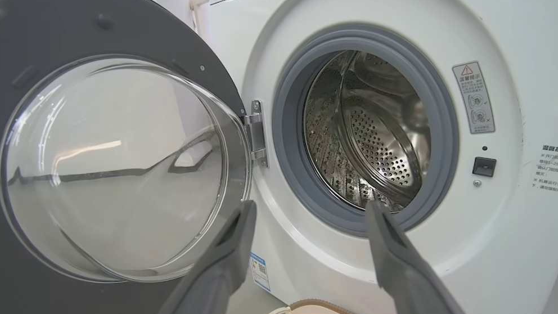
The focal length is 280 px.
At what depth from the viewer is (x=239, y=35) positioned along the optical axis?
51.0cm

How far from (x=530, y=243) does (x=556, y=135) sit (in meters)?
0.124

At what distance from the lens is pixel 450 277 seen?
351mm

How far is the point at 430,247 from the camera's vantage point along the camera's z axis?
0.383 metres

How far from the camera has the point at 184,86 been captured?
449 mm

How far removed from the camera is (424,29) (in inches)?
12.16

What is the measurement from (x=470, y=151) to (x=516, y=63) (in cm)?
10.8

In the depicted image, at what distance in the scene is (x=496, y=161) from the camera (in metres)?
0.296

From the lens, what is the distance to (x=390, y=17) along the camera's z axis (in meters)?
0.331

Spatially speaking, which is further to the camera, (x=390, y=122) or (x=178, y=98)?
(x=390, y=122)

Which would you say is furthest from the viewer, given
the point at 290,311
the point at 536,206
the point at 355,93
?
the point at 355,93

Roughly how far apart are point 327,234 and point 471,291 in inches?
9.97

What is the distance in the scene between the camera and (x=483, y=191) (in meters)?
0.314

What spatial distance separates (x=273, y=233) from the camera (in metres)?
0.625

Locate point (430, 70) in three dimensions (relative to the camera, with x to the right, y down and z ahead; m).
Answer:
(0.182, -0.105, 0.320)

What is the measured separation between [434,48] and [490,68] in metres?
0.065

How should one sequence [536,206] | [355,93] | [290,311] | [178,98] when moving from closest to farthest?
[536,206], [178,98], [290,311], [355,93]

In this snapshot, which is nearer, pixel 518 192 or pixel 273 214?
pixel 518 192

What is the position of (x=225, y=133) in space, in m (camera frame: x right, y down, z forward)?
(-0.100, -0.045, 0.523)

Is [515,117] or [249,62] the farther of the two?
[249,62]

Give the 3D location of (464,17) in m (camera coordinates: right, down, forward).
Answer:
(0.194, -0.147, 0.272)

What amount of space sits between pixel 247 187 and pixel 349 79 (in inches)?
15.44

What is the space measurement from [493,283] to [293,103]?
1.357 ft
